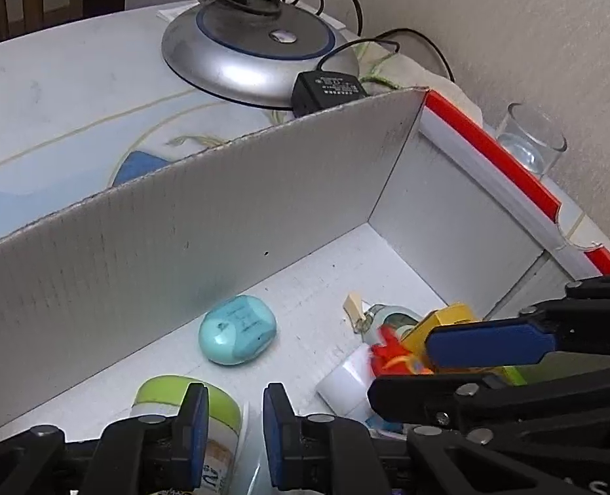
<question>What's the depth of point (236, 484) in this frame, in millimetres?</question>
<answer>172mm</answer>
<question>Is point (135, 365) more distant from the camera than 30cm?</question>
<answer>nope</answer>
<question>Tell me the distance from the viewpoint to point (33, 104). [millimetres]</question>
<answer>325mm</answer>
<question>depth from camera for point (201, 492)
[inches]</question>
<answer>6.1in</answer>
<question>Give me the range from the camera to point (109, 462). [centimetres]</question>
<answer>7.6cm</answer>
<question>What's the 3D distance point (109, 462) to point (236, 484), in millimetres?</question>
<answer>111mm</answer>
